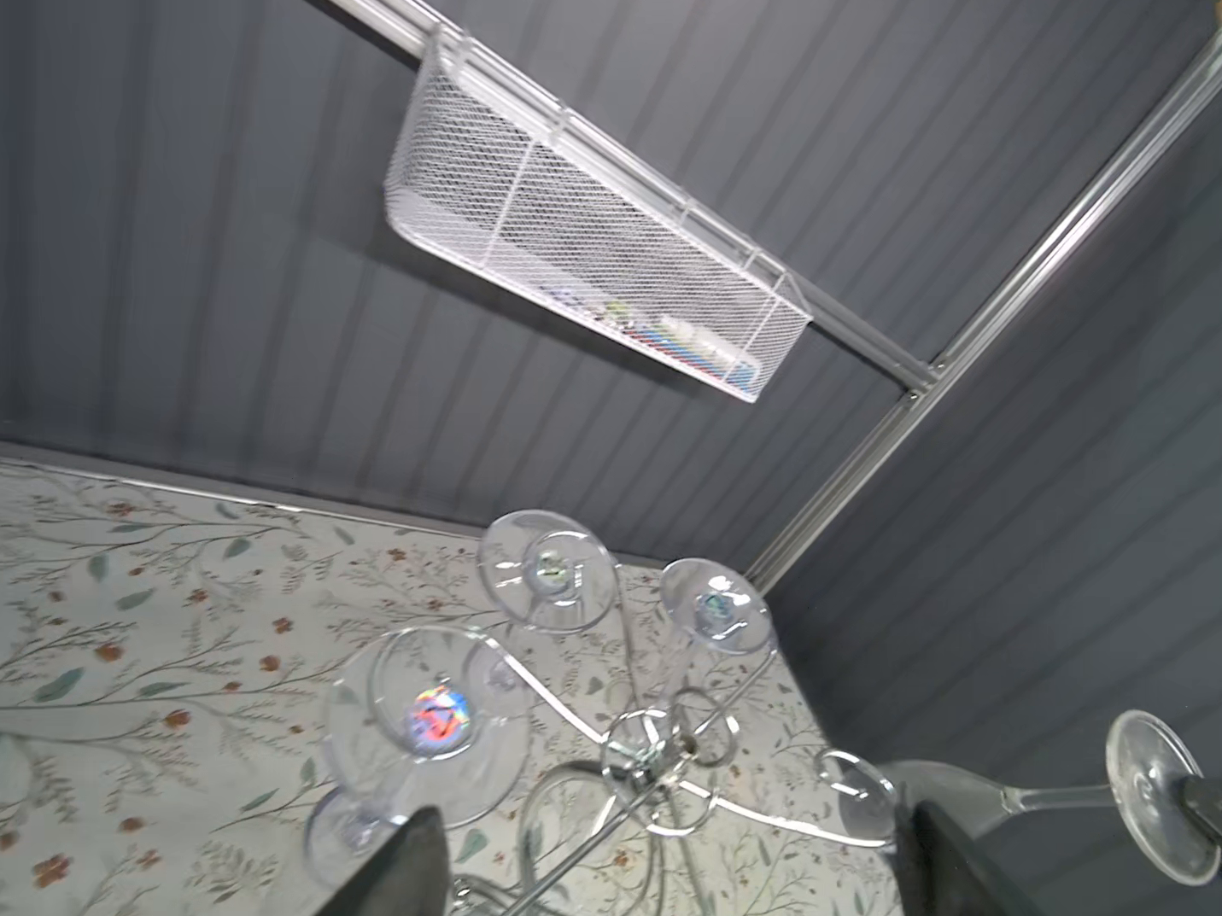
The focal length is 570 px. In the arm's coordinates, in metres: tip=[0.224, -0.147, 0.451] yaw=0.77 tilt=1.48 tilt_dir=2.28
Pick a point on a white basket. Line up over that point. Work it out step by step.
White basket: at (499, 193)
Where the gripper would land: below the picture
Error right in the picture ≈ -0.129 m
Error up in the picture ≈ 0.422 m
Picture right, in the arm's axes = (cos(yaw), sin(yaw)) = (cos(0.77), sin(0.77)) = (0.718, 0.696)
Picture up, in the arm's axes = (-sin(yaw), cos(yaw)) = (-0.696, 0.718)
Move = error right · picture right + error up · picture up = -0.129 · (0.718, 0.696) + 0.422 · (-0.696, 0.718) = (-0.386, 0.213) m
New position = tip + move = (0.224, -0.147) + (-0.386, 0.213) = (-0.162, 0.066) m
Length of the move = √((-0.386)² + 0.213²) = 0.441 m
Lined up already (within 0.02 m)? 0.441 ≥ 0.02, so no
